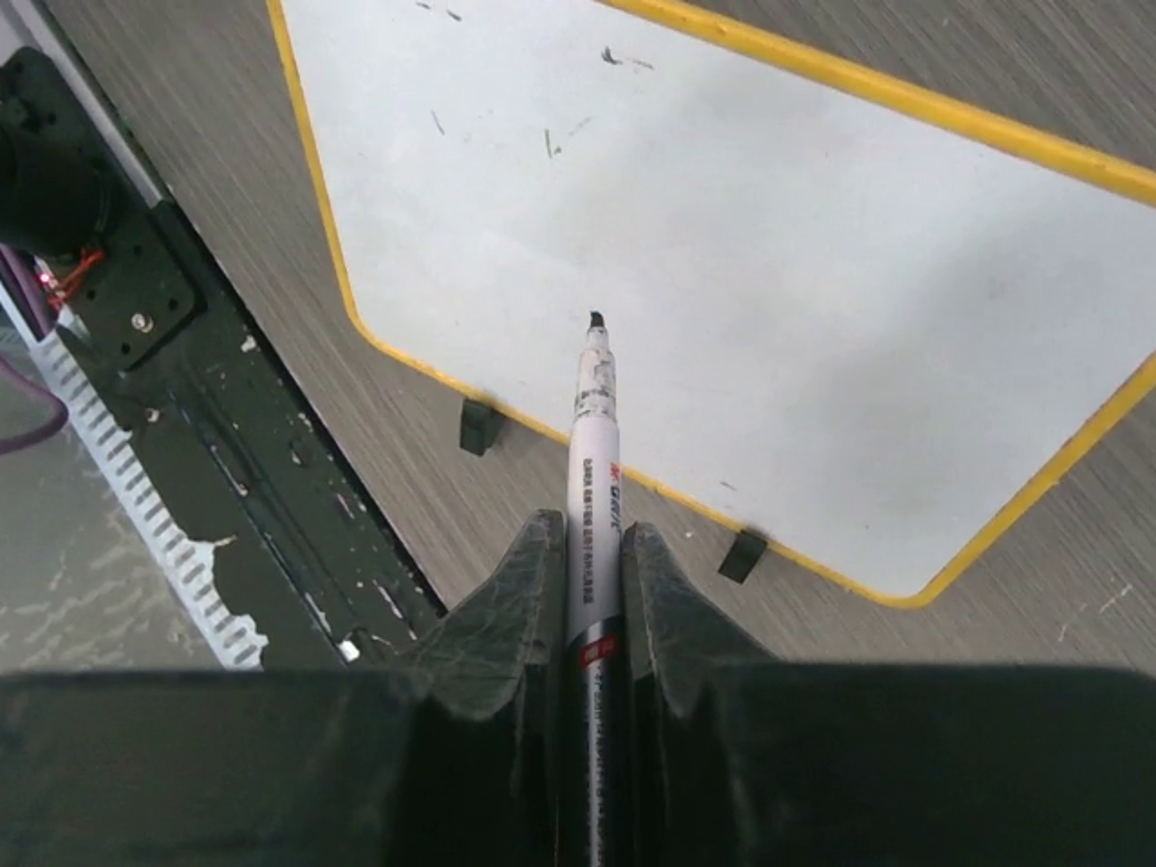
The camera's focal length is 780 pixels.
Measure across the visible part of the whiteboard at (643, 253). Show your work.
Actual size ≈ 29.2 cm
Endpoints: (305, 133), (1094, 414)
Size in the image = √((1094 − 305)² + (414 − 133)²) = 838 px
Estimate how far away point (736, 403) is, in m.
0.29
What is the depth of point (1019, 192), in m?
0.19
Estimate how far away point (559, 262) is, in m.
0.29
